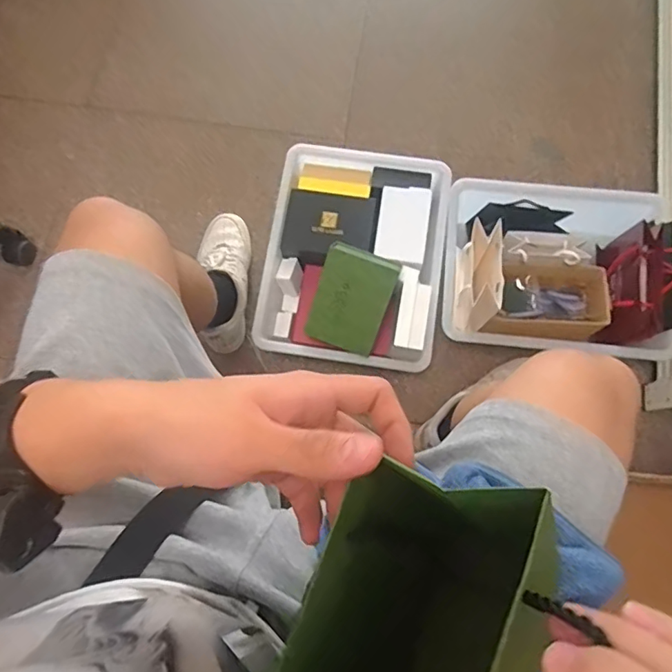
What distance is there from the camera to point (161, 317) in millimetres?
507

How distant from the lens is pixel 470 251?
952mm

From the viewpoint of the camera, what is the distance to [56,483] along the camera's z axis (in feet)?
0.91

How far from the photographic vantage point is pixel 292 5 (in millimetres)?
1322

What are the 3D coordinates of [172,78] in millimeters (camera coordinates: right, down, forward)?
(-406, -641, 1298)

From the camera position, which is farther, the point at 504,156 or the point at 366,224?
the point at 504,156

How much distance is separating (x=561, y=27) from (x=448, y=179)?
0.66 meters

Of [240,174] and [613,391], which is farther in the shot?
[240,174]

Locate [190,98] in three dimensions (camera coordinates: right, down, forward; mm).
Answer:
(-356, -580, 1272)

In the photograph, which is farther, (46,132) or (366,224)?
(46,132)

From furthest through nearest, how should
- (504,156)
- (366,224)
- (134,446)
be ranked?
(504,156) > (366,224) > (134,446)

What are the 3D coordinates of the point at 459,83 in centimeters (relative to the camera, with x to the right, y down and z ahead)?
(29.7, -61.0, 125.8)

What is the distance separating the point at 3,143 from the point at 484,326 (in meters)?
1.19

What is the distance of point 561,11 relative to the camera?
133.2 centimetres

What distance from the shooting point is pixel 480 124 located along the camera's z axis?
121.4 centimetres

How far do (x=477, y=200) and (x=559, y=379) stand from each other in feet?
2.12

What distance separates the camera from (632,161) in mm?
1206

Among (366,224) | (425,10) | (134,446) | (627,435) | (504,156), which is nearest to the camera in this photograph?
(134,446)

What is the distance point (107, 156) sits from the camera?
3.844 ft

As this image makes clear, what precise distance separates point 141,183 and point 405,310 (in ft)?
2.29

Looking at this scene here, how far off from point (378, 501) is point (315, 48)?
131.7 centimetres

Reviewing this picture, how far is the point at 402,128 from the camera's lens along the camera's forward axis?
121.7 cm

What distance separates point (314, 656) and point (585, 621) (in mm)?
111
